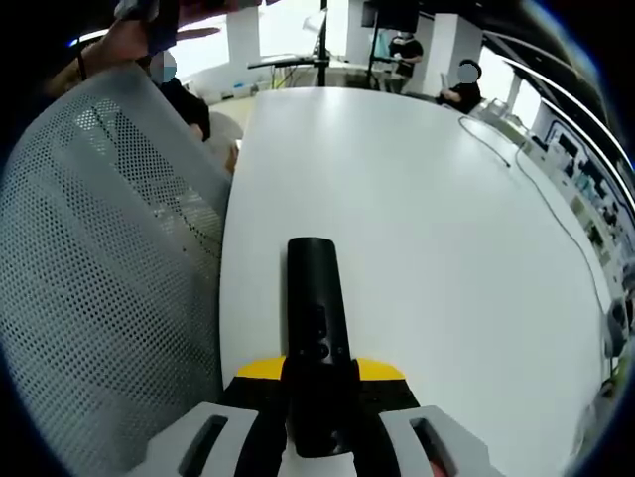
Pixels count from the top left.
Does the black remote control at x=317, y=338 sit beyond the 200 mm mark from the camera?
No
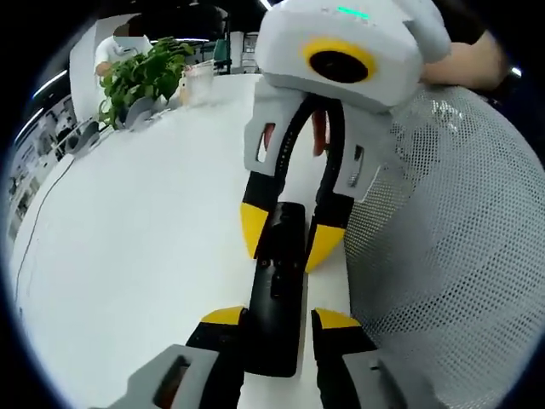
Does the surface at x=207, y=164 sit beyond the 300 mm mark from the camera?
No
